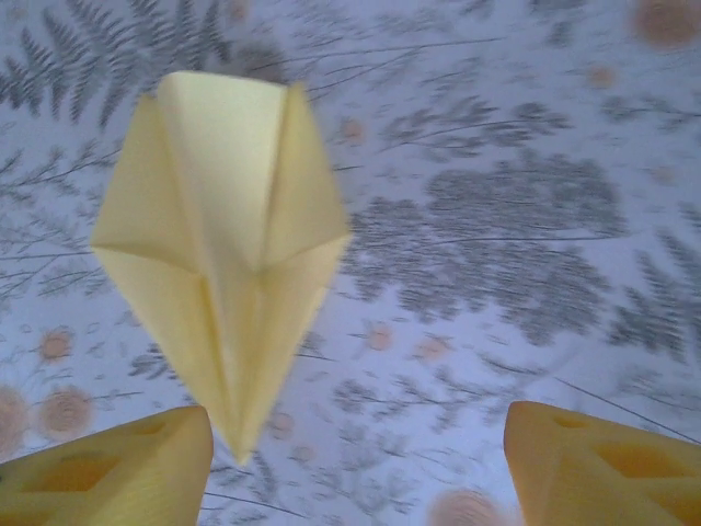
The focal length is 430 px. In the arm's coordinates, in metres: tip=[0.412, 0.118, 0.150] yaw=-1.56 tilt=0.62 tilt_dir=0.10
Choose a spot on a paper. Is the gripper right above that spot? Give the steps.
Paper: at (222, 236)
Where the gripper would land: (371, 375)
Offset right in the image ≈ -0.071 m
Offset up in the image ≈ 0.071 m
Image right, in the arm's axes = (cos(yaw), sin(yaw)) = (cos(-1.56), sin(-1.56)) = (0.011, -1.000)
Image up, in the arm's axes = (-sin(yaw), cos(yaw)) = (1.000, 0.011)
Move = offset right * image right + offset up * image up = -0.071 * (0.011, -1.000) + 0.071 * (1.000, 0.011) = (0.070, 0.072) m
Goal = tip + move = (0.412, 0.118) + (0.070, 0.072) = (0.482, 0.190) m
Length of the move = sqrt(0.070^2 + 0.072^2) = 0.100 m
Lined up (within 0.02 m)? 0.100 >= 0.02, so no
